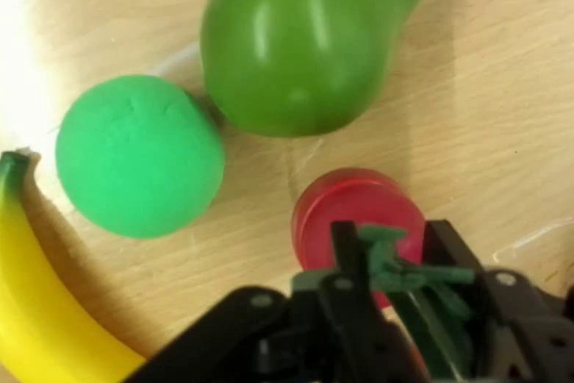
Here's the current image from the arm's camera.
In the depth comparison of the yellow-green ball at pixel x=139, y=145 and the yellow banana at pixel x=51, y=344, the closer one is the yellow-green ball.
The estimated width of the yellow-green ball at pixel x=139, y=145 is six centimetres.
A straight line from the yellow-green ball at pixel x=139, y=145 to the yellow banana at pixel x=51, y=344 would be eleven centimetres long.
